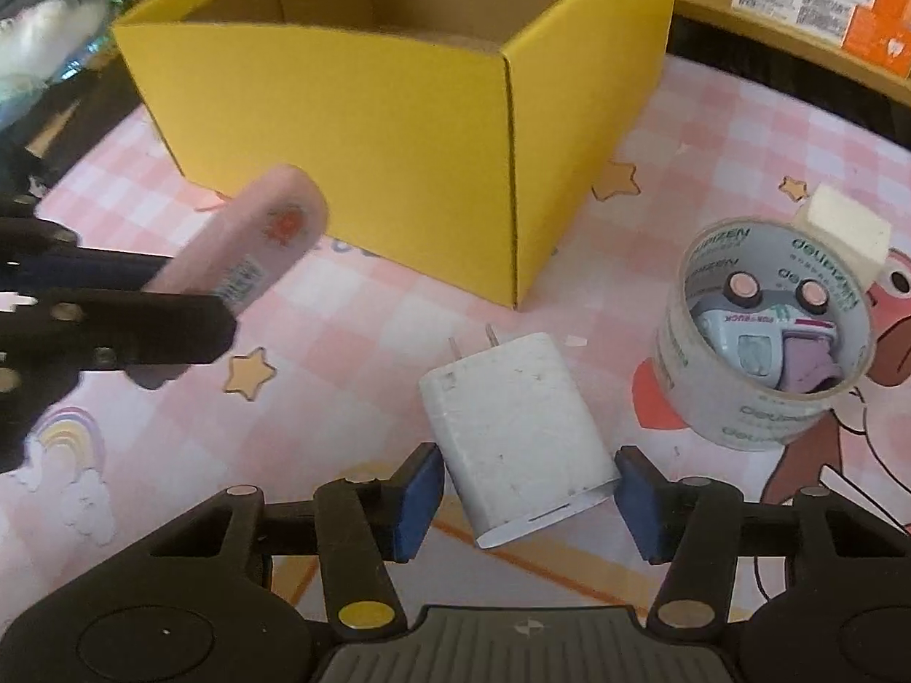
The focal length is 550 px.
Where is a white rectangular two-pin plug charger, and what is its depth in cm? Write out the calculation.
Pixel: (516, 435)
Edge pixels: (485, 350), (553, 523)
Size in pixels = sqrt((553 - 485)^2 + (523 - 350)^2) = 186 px
Physical size ≈ 5.0 cm
Distance = focal length * physical size / size in pixels = 550 * 5.0 / 186 = 14.8 cm
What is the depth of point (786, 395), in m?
0.16
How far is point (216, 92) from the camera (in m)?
0.20
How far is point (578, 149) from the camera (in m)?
0.22
